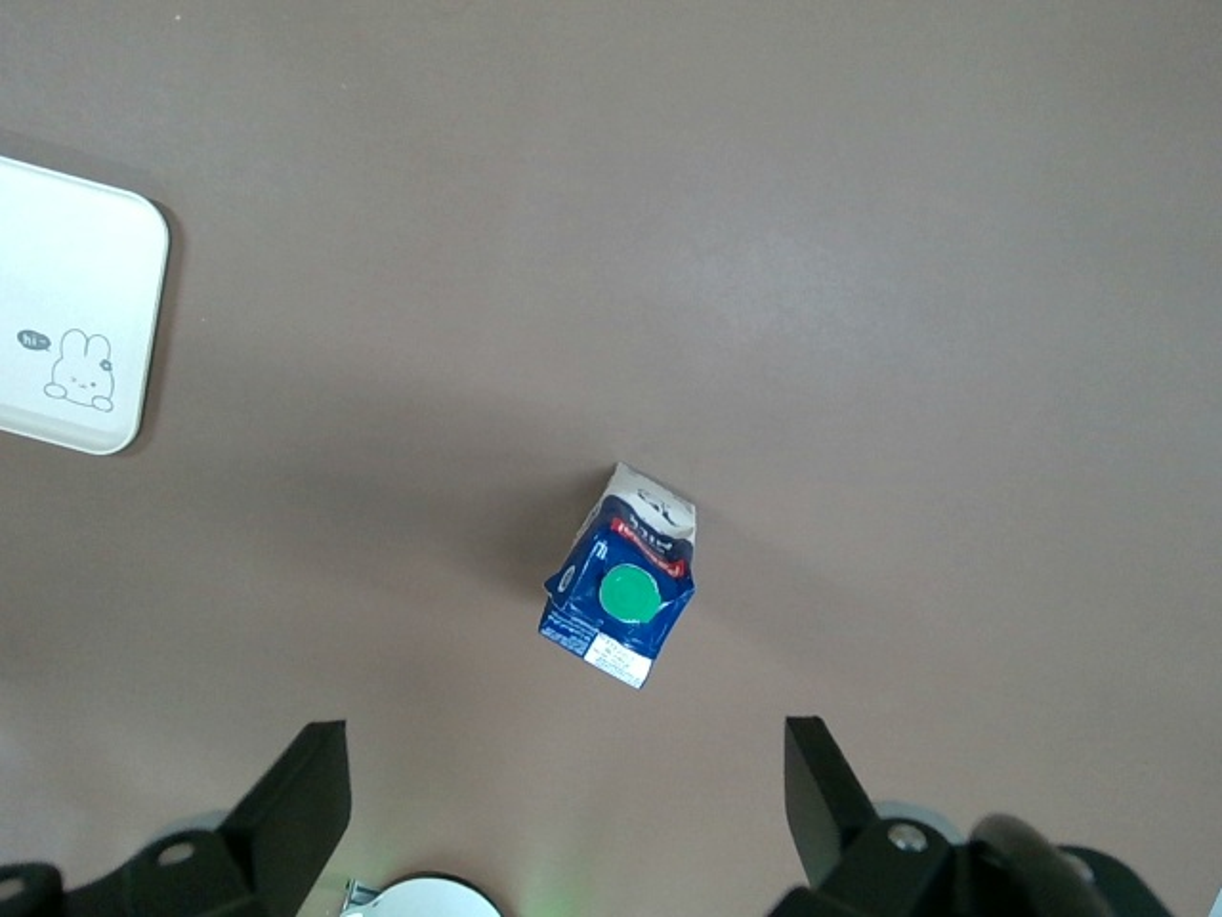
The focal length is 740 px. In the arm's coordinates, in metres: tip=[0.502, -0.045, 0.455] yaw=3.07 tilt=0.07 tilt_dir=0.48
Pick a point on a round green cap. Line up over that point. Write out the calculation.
Round green cap: pixel (631, 597)
Where the gripper would land: (629, 449)
Error right in the image: about 0.007 m
Error up in the image: about -0.058 m
Image right, in the arm's axes = (cos(yaw), sin(yaw)) = (cos(3.07), sin(3.07)) = (-0.997, 0.072)
Image up, in the arm's axes = (-sin(yaw), cos(yaw)) = (-0.072, -0.997)
Move = error right * image right + error up * image up = 0.007 * (-0.997, 0.072) + (-0.058) * (-0.072, -0.997) = (-0.003, 0.058) m
Goal = tip + move = (0.502, -0.045) + (-0.003, 0.058) = (0.499, 0.013) m
Distance to move = sqrt((-0.003)^2 + 0.058^2) = 0.058 m
Lined up to begin with (within 0.02 m)? 0.058 >= 0.02, so no
